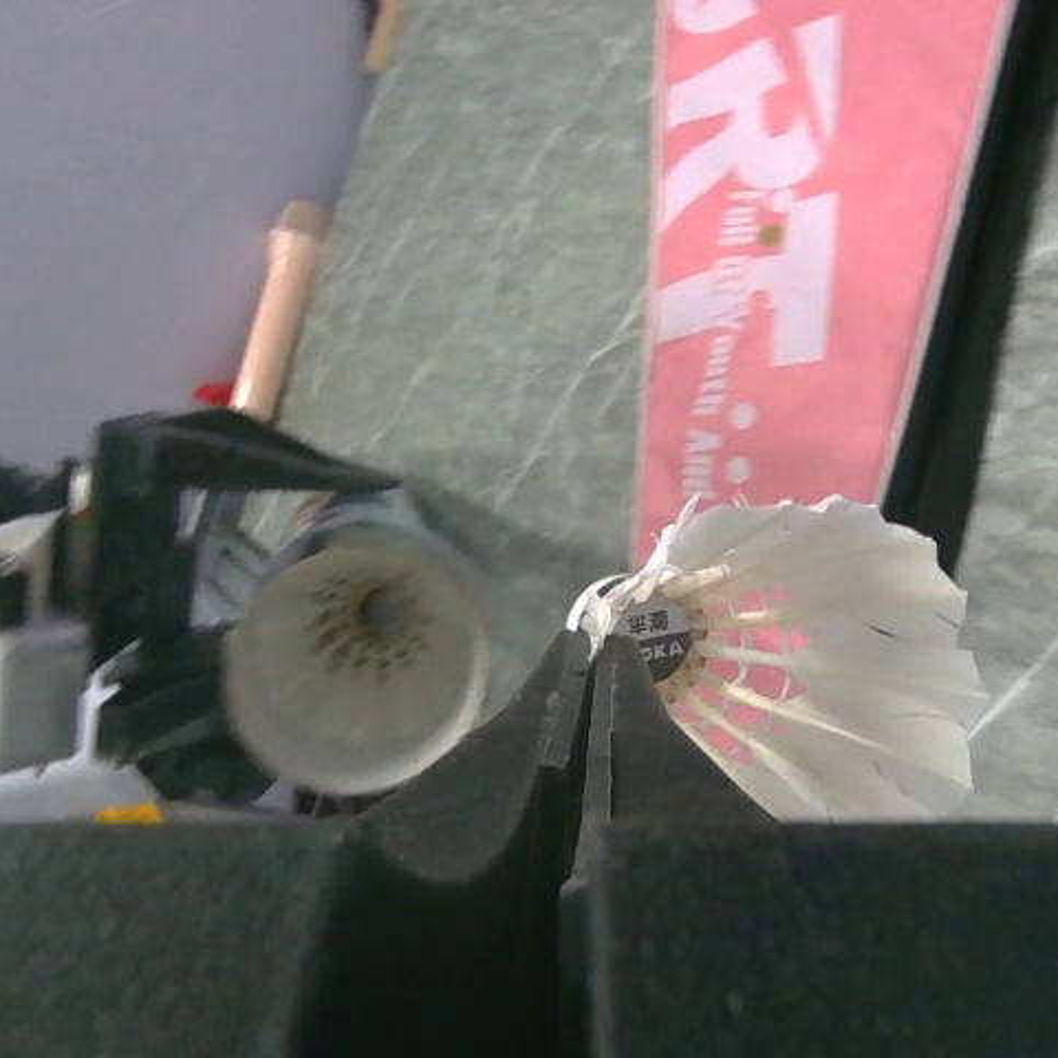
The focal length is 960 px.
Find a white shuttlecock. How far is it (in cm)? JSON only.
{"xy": [358, 655], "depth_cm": 25.1}
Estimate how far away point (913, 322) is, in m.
0.390
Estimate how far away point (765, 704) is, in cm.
17.3
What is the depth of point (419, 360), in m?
0.647
